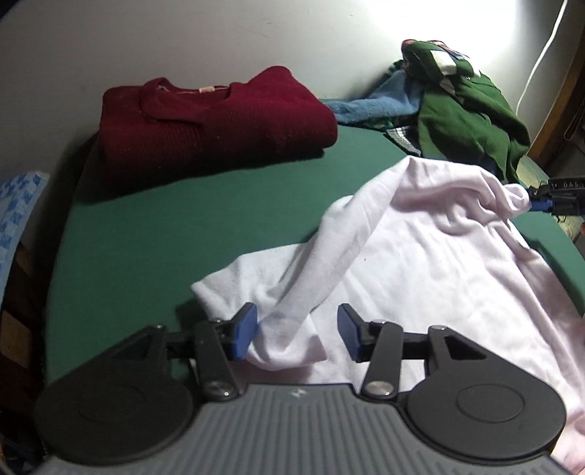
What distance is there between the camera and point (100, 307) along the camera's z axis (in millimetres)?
168

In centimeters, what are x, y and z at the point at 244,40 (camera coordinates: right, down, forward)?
(-9.3, -33.2, 34.4)

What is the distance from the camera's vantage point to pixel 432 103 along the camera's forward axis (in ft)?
1.230

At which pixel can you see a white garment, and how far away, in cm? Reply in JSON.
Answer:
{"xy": [421, 263], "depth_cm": 23.9}

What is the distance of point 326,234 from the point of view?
0.613 ft

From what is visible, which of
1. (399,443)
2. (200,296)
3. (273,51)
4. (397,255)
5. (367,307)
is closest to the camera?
(399,443)

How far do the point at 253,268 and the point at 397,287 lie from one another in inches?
4.70

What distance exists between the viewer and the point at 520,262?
10.01 inches

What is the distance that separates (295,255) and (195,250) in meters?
0.086

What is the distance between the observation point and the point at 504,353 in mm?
189

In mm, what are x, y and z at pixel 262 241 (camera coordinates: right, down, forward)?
(-34, -3, 235)

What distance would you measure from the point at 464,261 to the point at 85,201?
417mm

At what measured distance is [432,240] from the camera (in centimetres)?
25.6

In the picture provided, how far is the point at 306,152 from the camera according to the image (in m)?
0.328

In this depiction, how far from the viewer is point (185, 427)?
4.4 centimetres

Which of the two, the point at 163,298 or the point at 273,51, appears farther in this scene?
the point at 273,51

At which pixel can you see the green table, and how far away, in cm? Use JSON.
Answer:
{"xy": [165, 219], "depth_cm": 23.3}

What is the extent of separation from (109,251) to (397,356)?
24.0cm

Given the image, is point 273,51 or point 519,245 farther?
point 273,51

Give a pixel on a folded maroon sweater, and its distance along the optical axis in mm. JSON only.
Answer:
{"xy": [216, 113], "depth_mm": 260}
